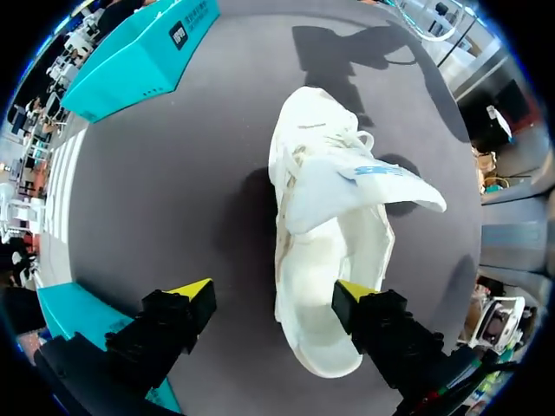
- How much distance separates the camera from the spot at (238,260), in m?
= 0.214
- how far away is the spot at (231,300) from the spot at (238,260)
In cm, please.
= 5.5
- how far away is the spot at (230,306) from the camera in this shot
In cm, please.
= 20.8
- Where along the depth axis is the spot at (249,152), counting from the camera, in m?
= 0.224
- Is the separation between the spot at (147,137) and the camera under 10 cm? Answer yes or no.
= No.
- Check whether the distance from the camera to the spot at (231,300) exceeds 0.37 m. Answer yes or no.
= No.
